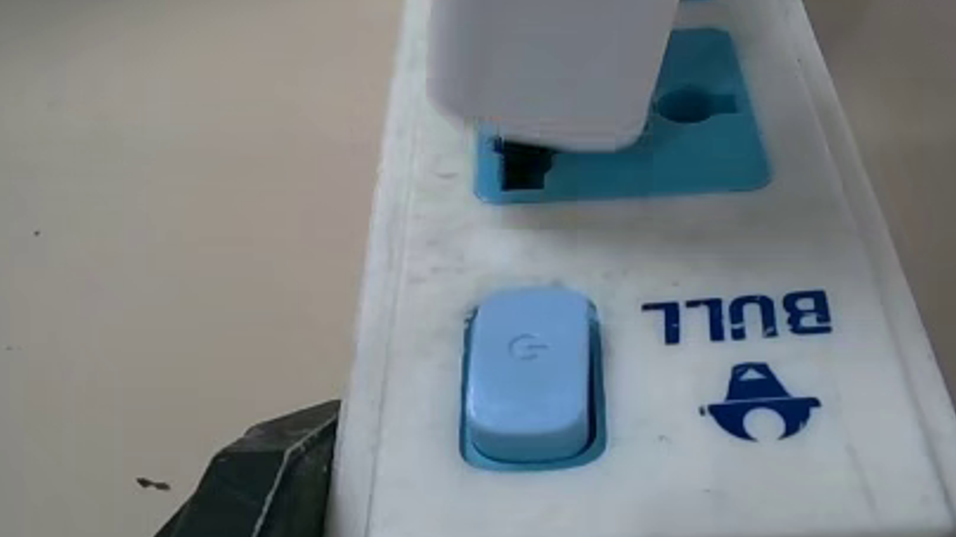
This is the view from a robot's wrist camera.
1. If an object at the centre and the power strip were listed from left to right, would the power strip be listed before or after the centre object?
after
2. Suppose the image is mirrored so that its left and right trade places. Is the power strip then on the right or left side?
left
